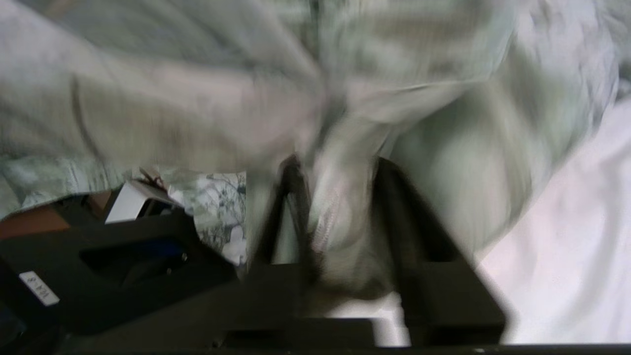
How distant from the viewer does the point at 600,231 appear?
241 mm

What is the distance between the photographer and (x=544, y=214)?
25.3cm

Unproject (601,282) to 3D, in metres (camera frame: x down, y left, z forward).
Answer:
(0.082, -0.226, 0.245)

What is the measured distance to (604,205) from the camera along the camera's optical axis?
238mm

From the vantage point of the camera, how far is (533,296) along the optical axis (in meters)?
0.263

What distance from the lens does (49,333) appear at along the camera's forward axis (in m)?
0.241

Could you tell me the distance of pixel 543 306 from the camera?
261 millimetres

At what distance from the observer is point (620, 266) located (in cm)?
24.0

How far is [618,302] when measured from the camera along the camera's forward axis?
0.243 metres

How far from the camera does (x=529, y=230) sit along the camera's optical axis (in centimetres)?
25.8
